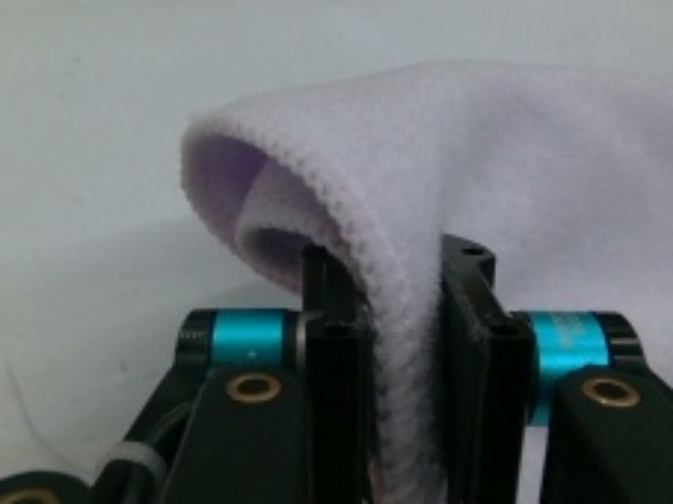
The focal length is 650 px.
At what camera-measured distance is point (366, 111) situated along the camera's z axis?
127mm

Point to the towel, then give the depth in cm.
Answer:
(591, 200), 17.6 cm

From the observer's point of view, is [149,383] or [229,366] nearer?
[229,366]

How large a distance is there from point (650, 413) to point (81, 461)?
0.359ft

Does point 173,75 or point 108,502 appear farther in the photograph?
point 173,75

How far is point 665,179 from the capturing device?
193 mm

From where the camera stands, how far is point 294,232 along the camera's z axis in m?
0.11

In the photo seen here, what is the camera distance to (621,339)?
0.266ft

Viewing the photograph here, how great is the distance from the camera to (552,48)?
27.3 centimetres

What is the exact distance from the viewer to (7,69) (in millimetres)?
197

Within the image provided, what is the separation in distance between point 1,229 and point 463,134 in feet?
0.38

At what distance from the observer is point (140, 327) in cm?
15.3

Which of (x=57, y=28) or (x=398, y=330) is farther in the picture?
(x=57, y=28)

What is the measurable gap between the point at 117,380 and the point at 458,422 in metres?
0.09

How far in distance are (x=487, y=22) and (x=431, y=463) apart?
0.23 meters

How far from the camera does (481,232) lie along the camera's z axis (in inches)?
6.13

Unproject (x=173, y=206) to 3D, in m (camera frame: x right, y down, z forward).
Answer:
(-0.045, -0.013, 0.177)

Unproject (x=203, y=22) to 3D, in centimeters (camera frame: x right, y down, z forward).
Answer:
(-4.8, -8.3, 23.3)
